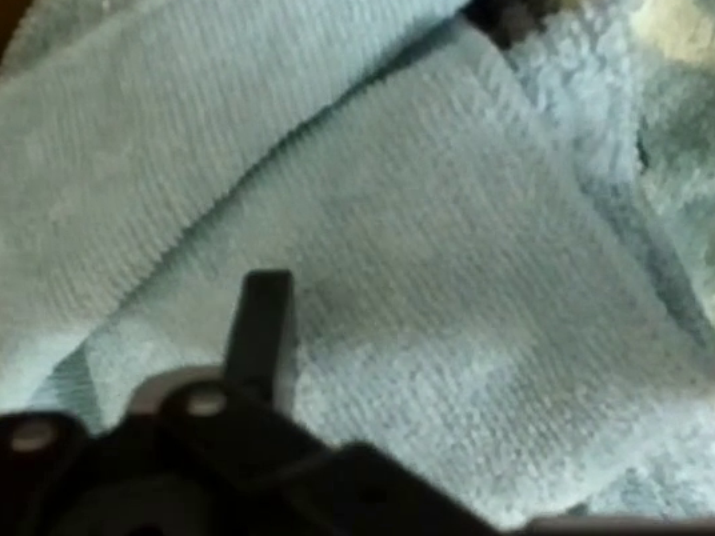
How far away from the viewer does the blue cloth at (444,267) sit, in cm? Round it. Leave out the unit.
16
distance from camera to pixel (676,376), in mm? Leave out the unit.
153
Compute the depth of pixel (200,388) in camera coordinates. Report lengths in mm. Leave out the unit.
119
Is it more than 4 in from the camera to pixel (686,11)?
yes
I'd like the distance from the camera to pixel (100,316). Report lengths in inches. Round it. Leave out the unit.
7
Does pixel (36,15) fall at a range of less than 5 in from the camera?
no
